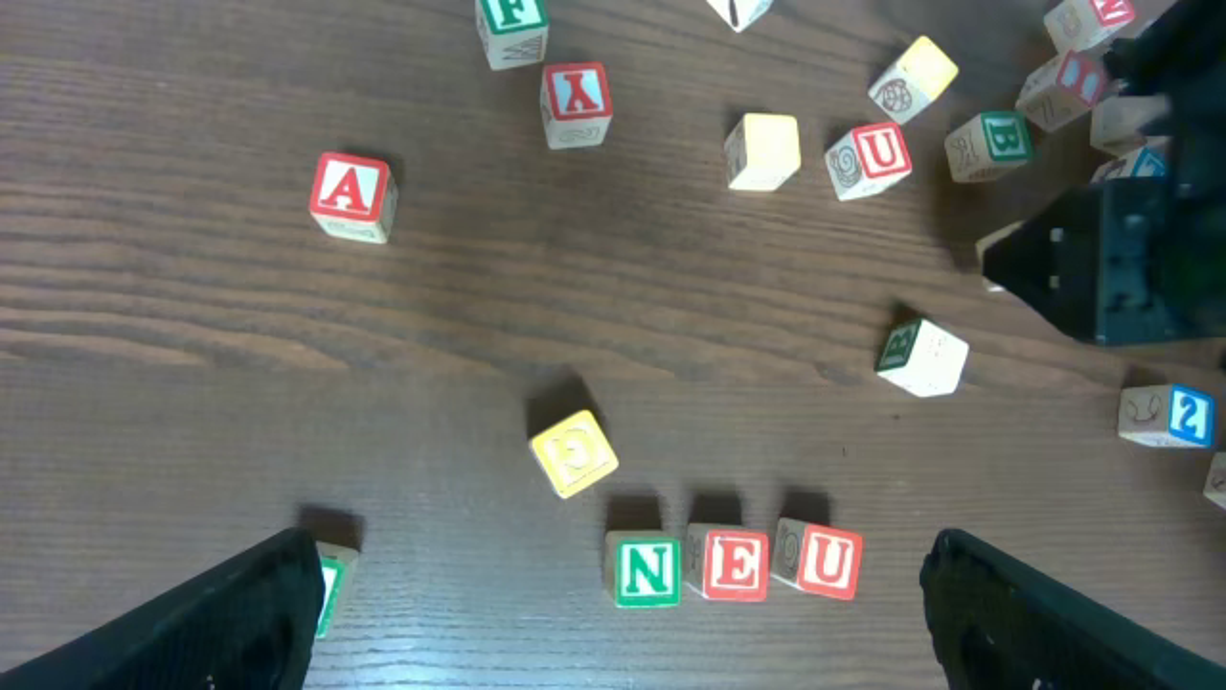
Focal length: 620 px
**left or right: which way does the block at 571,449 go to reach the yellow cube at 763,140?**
right

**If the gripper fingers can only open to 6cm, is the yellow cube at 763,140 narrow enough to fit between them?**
yes

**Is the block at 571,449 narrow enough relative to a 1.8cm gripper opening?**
no

